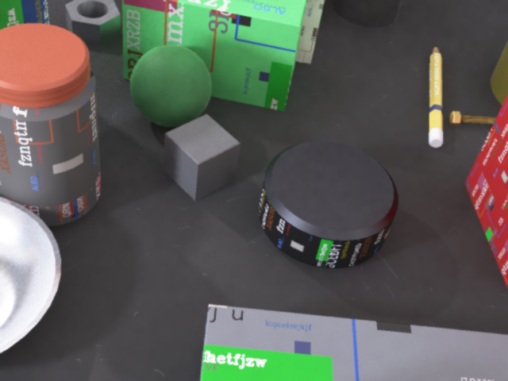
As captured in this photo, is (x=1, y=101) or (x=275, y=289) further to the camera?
(x=275, y=289)

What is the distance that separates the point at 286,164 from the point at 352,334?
0.127 m

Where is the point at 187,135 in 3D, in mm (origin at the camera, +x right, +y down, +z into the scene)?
(-42, -35, 456)

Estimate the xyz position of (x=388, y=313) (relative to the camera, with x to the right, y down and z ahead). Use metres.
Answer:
(0.080, 0.073, 0.422)

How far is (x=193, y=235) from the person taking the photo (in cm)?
44.5

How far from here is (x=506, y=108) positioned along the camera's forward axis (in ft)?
1.473

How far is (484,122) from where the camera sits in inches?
21.68

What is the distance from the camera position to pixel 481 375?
0.356m

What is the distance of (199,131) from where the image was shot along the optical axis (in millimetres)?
460

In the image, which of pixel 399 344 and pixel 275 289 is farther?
pixel 275 289

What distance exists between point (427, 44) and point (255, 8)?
0.201 metres

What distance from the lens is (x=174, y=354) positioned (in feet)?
1.268

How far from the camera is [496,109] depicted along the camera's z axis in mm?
571

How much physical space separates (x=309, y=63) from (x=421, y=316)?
24.5cm

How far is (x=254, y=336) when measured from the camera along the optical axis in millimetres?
356

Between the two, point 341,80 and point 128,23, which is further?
point 341,80

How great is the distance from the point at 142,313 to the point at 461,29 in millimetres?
413
